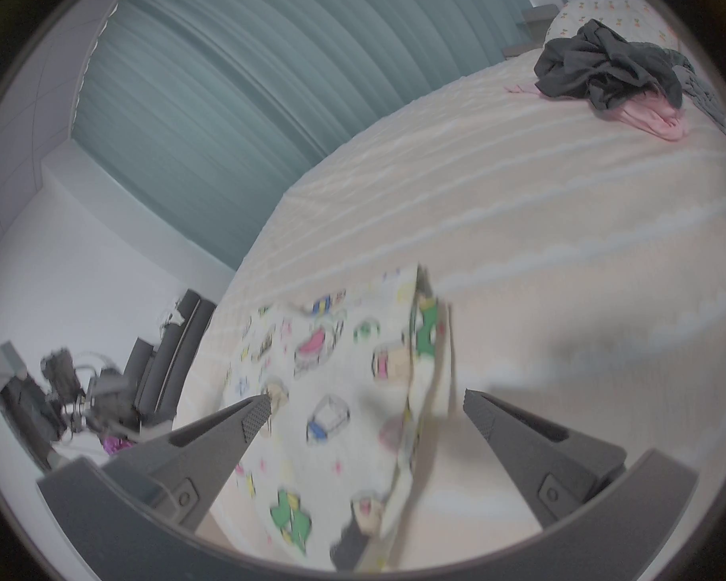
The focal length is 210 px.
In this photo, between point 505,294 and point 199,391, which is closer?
point 505,294

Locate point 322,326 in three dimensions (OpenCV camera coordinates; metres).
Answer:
(-0.036, 0.032, 0.179)

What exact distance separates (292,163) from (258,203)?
1.532ft

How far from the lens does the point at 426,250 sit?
0.21 metres

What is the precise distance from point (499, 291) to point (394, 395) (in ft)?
0.35

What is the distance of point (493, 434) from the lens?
0.06 metres

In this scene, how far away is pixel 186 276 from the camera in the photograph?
5.411 ft

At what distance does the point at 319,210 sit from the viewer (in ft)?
1.69

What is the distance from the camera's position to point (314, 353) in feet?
0.55

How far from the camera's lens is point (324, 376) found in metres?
0.15

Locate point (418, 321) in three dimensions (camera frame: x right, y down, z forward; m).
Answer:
(0.038, 0.021, 0.139)

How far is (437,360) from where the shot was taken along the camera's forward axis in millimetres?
134

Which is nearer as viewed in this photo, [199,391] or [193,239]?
[199,391]

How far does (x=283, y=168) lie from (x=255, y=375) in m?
1.50

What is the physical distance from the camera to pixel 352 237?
320 mm

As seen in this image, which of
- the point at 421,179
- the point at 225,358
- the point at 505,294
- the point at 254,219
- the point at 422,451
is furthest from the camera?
the point at 254,219

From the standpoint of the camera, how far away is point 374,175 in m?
0.42

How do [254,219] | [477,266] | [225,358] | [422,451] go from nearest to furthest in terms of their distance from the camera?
[422,451], [477,266], [225,358], [254,219]

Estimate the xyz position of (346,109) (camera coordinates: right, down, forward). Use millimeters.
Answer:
(-99, -1077, 983)

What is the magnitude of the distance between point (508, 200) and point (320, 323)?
0.727ft

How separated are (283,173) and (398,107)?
88.0cm

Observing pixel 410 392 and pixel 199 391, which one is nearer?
pixel 410 392

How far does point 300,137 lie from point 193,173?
3.140ft
